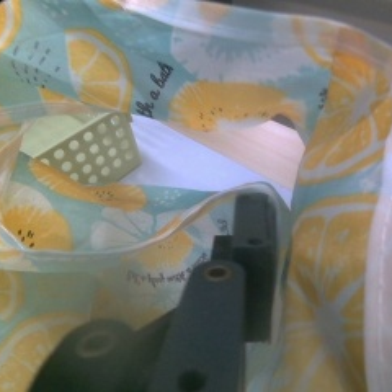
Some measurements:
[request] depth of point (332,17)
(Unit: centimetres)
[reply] Around 126.8 centimetres.
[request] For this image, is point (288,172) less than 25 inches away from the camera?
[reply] Yes.
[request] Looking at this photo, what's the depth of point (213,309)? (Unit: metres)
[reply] Around 0.062 metres.
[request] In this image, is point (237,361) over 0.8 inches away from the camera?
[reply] Yes.
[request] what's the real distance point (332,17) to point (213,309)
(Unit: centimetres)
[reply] Around 148.3 centimetres.
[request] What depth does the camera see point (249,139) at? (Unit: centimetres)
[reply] Around 41.1 centimetres.
